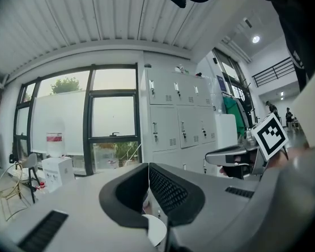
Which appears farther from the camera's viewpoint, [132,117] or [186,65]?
[186,65]

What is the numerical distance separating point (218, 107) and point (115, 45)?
2210mm

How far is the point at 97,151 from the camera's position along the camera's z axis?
4.445 feet

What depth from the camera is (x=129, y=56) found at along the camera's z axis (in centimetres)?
142.0

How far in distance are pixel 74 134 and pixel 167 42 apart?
9.186ft

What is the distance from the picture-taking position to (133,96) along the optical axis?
159.4 centimetres

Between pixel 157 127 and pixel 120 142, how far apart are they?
3.115 ft

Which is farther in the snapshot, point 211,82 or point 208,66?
point 208,66

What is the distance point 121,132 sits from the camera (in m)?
1.490

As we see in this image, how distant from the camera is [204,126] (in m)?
1.041

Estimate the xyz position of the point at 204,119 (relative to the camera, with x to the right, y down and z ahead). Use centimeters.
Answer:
(61.4, -8.3, 105.3)

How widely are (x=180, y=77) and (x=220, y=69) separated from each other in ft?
8.419

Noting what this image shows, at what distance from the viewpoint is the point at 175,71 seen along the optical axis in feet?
3.263

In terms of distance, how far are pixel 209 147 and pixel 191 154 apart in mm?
323

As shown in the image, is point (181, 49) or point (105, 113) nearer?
point (105, 113)

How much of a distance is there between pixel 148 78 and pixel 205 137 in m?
0.991

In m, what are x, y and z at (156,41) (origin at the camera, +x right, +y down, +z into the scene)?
(0.029, -1.884, 1.431)

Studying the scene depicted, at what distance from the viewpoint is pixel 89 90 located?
129.9cm

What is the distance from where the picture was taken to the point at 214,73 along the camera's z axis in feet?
6.834

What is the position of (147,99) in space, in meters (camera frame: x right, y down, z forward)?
(-0.104, -0.270, 0.838)

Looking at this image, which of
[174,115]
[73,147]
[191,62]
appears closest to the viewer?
[174,115]

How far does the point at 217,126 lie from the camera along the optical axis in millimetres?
1116

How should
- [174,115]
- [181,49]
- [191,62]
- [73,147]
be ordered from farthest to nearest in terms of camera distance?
1. [191,62]
2. [181,49]
3. [73,147]
4. [174,115]
